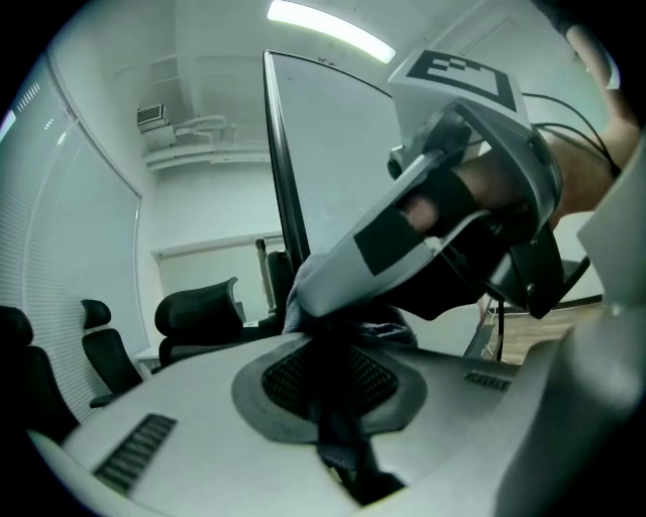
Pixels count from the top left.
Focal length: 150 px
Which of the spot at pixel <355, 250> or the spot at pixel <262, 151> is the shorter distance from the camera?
In the comparison between the spot at pixel <355, 250> and the spot at pixel <262, 151>, the closer to the camera is the spot at pixel <355, 250>.

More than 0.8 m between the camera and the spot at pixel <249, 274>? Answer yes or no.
Yes

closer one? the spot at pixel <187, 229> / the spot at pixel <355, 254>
The nearer to the camera, of the spot at pixel <187, 229> and the spot at pixel <355, 254>, is the spot at pixel <355, 254>.

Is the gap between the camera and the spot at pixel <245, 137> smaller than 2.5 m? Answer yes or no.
Yes

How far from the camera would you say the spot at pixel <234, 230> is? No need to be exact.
The distance between the lens and the spot at pixel <234, 230> is 1.7 m.

